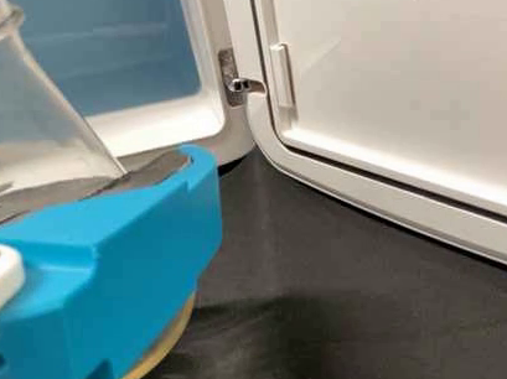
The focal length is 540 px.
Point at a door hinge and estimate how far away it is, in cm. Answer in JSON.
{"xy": [239, 87], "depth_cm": 32.9}
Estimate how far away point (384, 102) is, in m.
0.257
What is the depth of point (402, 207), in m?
0.274
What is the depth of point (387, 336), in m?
0.224
